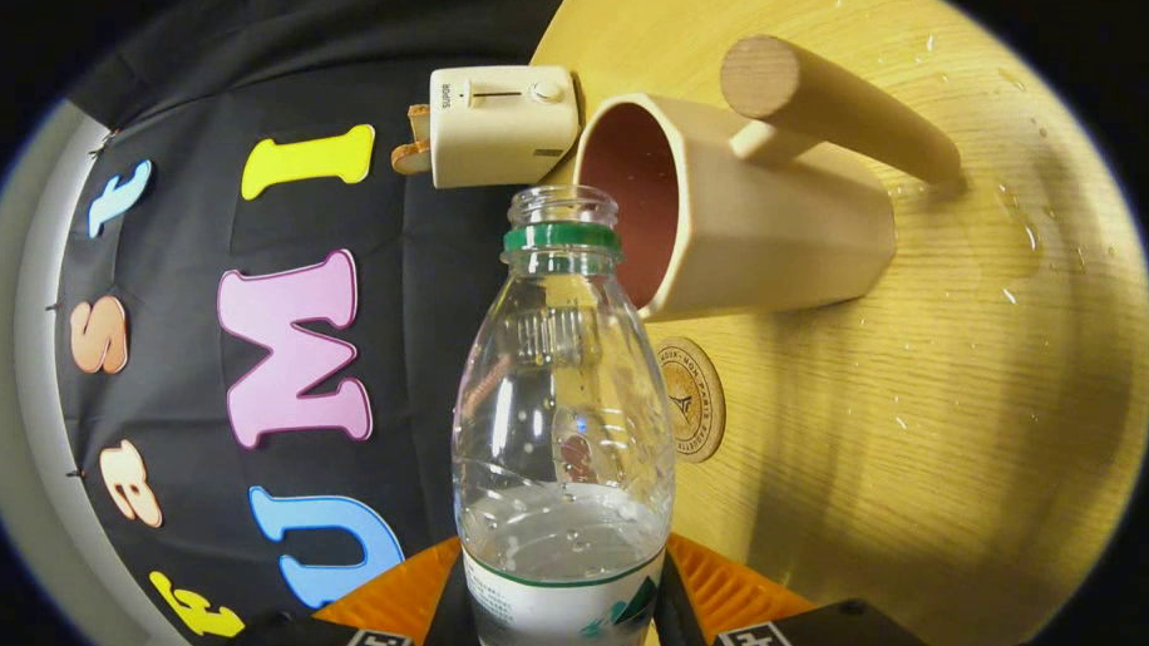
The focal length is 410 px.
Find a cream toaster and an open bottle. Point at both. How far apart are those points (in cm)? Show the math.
Cream toaster: pixel (503, 124), depth ~ 33.0 cm
Open bottle: pixel (565, 454), depth ~ 9.3 cm
Gap across the image ~ 30.2 cm
Depth gap = 33.0 - 9.3 = 23.7 cm
Total distance = sqrt(gap across the image**2 + depth gap**2) = sqrt(30.2**2 + 23.7**2) = 38.4 cm
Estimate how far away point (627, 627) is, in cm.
9.5
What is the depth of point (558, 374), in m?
0.095
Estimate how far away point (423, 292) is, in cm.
61.9
